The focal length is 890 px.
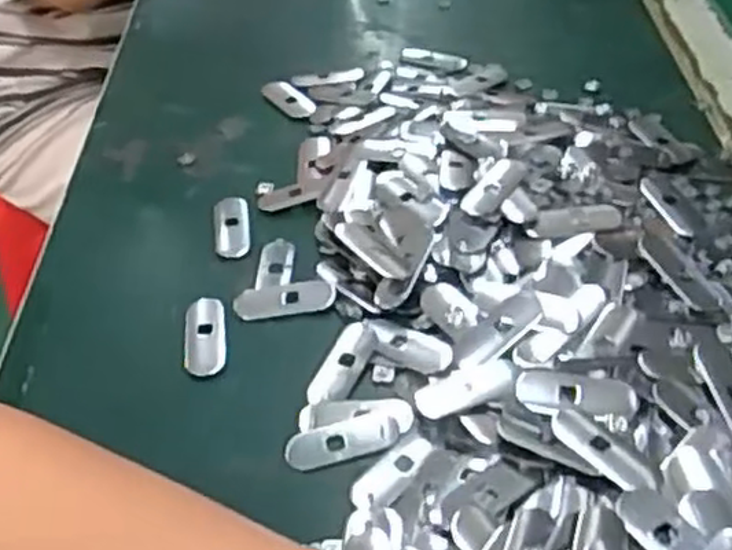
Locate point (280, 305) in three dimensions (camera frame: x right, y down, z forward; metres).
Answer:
(-0.043, 0.016, 0.455)

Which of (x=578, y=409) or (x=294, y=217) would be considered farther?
(x=294, y=217)

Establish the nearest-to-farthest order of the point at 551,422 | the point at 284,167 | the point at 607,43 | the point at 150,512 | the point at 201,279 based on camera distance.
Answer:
the point at 150,512
the point at 551,422
the point at 201,279
the point at 284,167
the point at 607,43

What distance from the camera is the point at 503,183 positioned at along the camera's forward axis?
474 mm

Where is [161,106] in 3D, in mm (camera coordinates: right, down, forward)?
(-141, -116, 610)

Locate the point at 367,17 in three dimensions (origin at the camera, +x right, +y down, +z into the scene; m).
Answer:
(0.001, -0.196, 0.674)

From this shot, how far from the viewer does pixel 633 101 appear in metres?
0.570

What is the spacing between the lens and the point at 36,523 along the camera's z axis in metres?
0.264

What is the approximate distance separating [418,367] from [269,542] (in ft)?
0.558

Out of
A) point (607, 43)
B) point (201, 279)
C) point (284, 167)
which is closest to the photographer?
point (201, 279)

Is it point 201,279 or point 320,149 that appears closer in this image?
point 201,279

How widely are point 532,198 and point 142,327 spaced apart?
0.704ft

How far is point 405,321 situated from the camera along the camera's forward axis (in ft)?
1.441

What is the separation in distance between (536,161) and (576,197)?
0.112 ft

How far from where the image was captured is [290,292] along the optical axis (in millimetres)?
459

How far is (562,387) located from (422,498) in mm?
80

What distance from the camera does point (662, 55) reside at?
0.605 m

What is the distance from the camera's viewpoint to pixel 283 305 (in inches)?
17.90

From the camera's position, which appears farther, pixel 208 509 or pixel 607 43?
pixel 607 43

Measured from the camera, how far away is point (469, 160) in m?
0.498

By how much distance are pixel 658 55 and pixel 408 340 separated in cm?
31.1

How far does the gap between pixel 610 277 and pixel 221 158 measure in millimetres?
256

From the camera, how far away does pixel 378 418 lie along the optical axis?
40.0 centimetres
